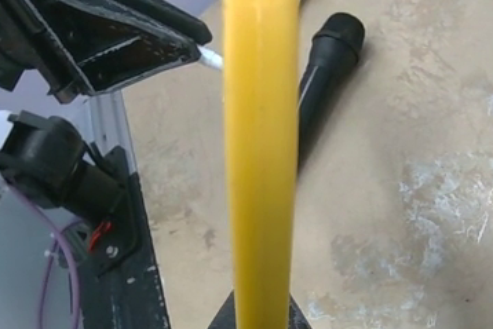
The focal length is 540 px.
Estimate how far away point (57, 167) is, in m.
0.576
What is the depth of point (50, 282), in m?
0.683
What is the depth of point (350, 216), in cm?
44.9
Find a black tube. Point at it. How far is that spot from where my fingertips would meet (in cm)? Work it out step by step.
Where the fingertips would meet: pixel (263, 299), depth ≈ 14.9 cm
Black tube: pixel (335, 52), depth ≈ 50.4 cm
Ahead = object depth − fingertip depth = 50.4 − 14.9 = 35.5 cm
Right of the fingertips ≈ 6.4 cm
Down from the fingertips ≈ -18.7 cm
Total distance = √(ahead² + right² + down²) = √(35.5² + 6.4² + (-18.7)²) = 40.6 cm
